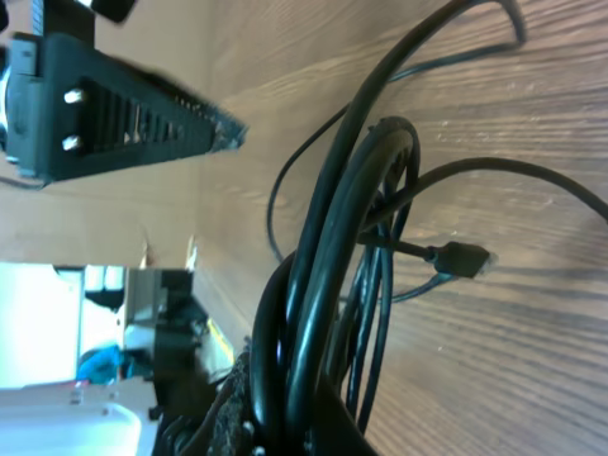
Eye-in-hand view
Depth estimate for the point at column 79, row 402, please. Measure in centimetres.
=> It's 34.0 cm away.
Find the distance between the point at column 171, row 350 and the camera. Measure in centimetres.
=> Around 364.0 cm.
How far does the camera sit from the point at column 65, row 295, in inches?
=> Roughly 143.2 in from the viewpoint.
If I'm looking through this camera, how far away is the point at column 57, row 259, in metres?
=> Looks like 0.825 m.
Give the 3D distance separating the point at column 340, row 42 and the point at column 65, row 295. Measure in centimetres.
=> roughly 396.7 cm
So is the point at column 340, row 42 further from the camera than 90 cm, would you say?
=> no
